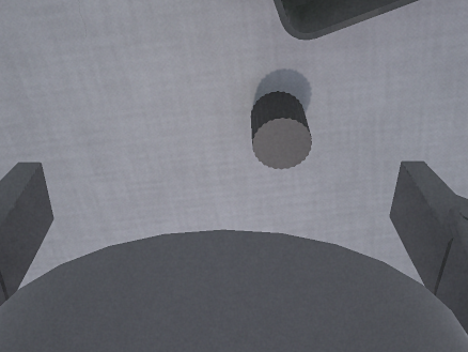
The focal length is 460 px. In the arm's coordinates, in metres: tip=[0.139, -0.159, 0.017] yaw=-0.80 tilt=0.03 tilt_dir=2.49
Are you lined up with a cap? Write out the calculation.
Cap: pixel (280, 131)
Going straight down, the gripper lands at: (229, 56)
Error right in the image ~ 0.022 m
Error up in the image ~ -0.022 m
Image right, in the arm's axes = (cos(yaw), sin(yaw)) = (cos(-0.80), sin(-0.80)) = (0.697, -0.717)
Image up, in the arm's axes = (-sin(yaw), cos(yaw)) = (0.717, 0.697)
Move = error right * image right + error up * image up = 0.022 * (0.697, -0.717) + (-0.022) * (0.717, 0.697) = (0.000, -0.031) m
Target = tip + move = (0.139, -0.159) + (0.000, -0.031) = (0.139, -0.190) m
Distance to move = sqrt(0.000**2 + (-0.031)**2) = 0.031 m
Lined up (within 0.02 m)? 0.031 >= 0.02, so no
